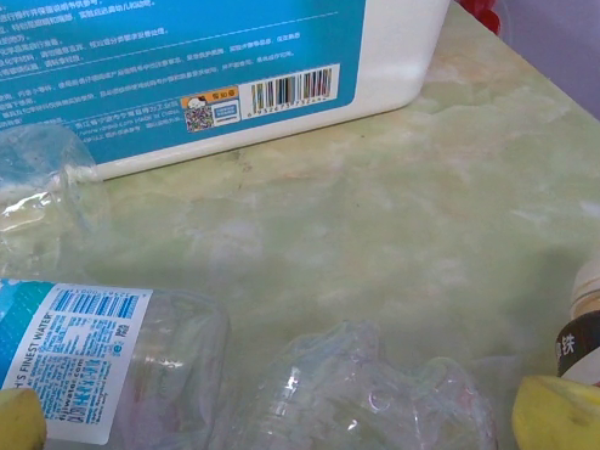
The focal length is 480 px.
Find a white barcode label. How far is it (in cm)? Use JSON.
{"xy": [309, 86], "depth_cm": 21.8}
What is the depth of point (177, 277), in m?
0.193
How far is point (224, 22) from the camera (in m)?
0.182
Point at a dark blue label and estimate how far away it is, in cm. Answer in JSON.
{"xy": [141, 38], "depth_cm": 17.7}
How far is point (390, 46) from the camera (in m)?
0.214
